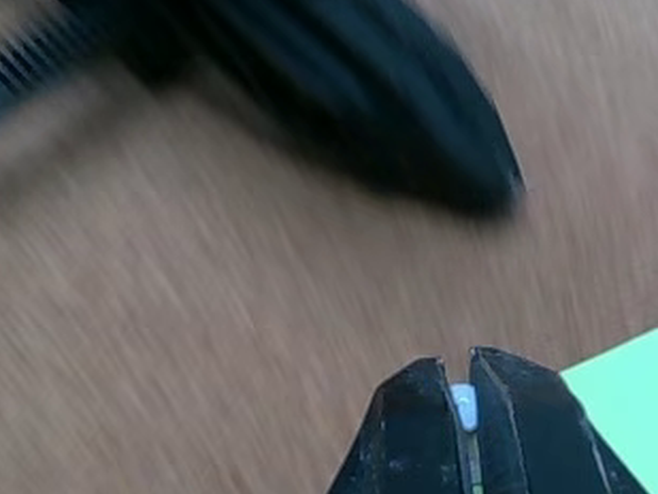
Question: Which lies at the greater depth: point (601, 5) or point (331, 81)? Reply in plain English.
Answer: Point (601, 5) is further.

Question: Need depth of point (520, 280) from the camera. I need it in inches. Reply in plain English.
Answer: It's 5.8in away.

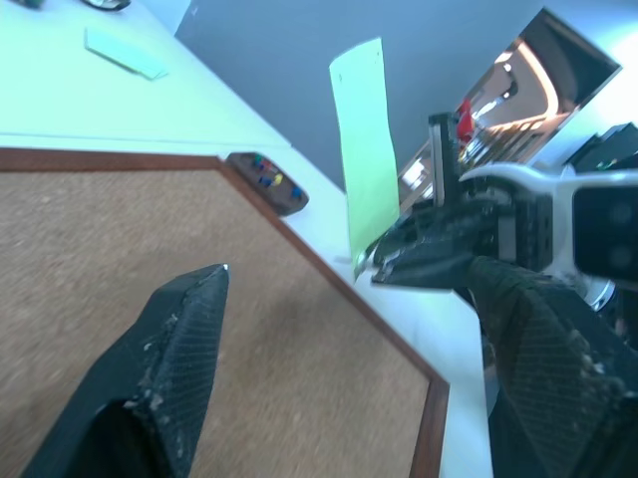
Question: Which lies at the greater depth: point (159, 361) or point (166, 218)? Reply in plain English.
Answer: Point (166, 218) is further.

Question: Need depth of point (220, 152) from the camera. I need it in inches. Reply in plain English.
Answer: It's 17.6in away.

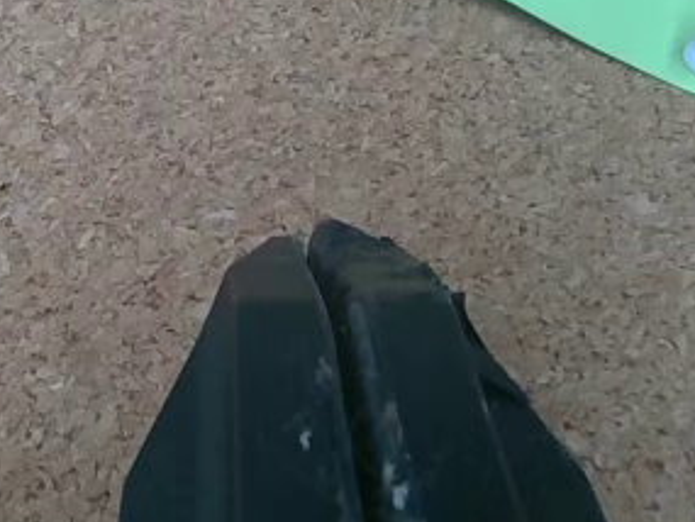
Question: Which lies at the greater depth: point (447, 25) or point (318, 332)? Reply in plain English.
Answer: Point (447, 25) is further.

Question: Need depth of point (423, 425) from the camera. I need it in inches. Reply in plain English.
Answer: It's 2.6in away.

